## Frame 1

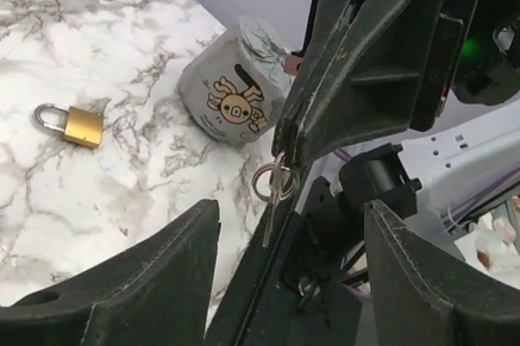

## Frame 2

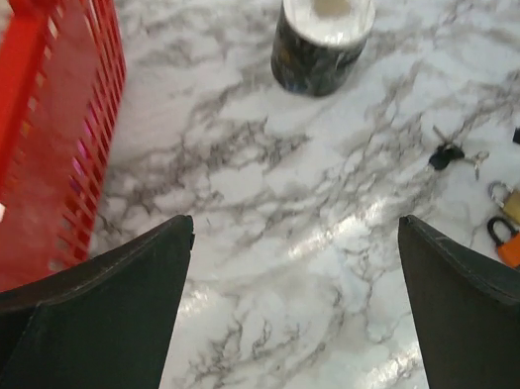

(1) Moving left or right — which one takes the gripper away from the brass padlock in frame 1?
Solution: right
